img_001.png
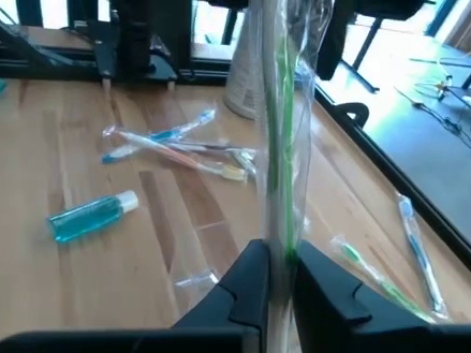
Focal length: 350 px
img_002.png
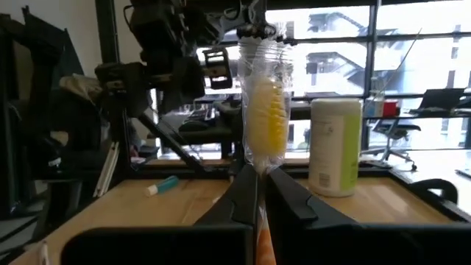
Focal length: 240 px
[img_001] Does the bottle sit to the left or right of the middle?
left
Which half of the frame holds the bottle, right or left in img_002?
right
